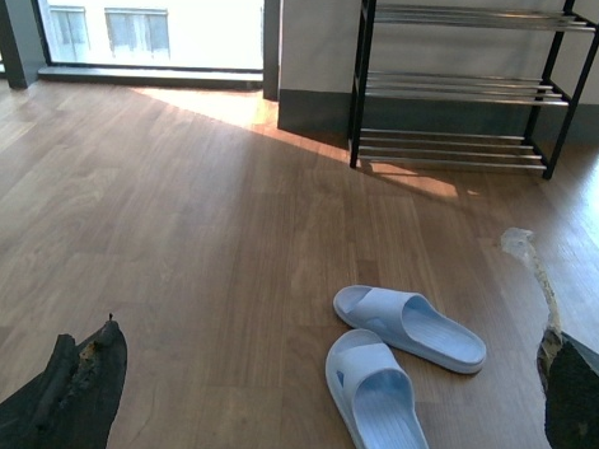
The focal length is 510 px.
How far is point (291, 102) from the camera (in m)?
1.395
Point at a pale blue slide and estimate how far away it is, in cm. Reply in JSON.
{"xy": [371, 388], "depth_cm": 67.0}
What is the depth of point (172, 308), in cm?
83.8
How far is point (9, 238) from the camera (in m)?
1.017
